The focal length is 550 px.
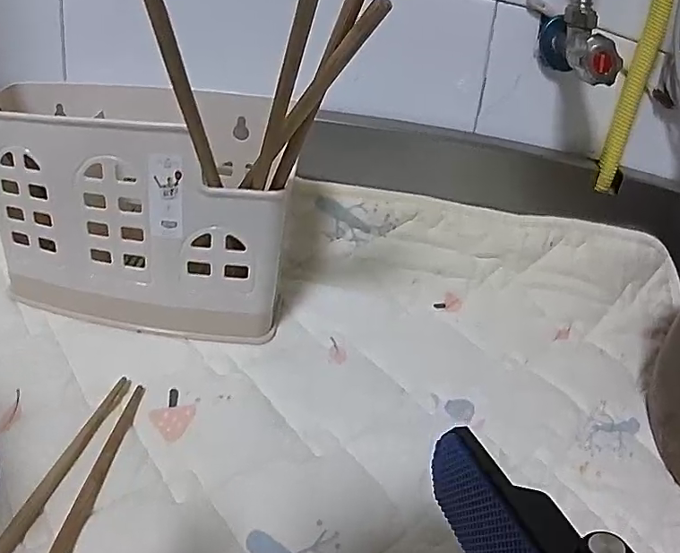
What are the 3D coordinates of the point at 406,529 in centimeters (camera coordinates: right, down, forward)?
(3.8, 12.4, 25.4)

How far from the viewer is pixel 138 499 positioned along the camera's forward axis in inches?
9.37

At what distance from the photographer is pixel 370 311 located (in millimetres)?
398

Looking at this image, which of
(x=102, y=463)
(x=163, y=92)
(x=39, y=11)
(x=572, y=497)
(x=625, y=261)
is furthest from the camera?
(x=625, y=261)

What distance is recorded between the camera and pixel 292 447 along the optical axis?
285mm

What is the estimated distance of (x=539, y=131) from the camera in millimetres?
424

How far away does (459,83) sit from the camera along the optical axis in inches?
15.89

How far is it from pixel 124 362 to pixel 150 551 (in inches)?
5.14

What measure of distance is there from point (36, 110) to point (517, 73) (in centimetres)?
35.5

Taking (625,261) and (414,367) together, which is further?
(625,261)

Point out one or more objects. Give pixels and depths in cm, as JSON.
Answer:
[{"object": "quilted cloth", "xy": [303, 434], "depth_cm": 29.5}, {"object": "cream utensil holder", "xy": [137, 232], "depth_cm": 30.0}]

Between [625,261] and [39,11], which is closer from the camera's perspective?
[39,11]

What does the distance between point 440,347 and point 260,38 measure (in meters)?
0.256

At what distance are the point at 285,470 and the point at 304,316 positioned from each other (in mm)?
131

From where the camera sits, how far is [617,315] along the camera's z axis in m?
0.434

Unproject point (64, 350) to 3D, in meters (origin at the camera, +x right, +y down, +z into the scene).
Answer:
(-0.170, 0.047, 0.311)

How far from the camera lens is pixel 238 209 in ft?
0.968

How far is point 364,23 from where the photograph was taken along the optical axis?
20.6cm
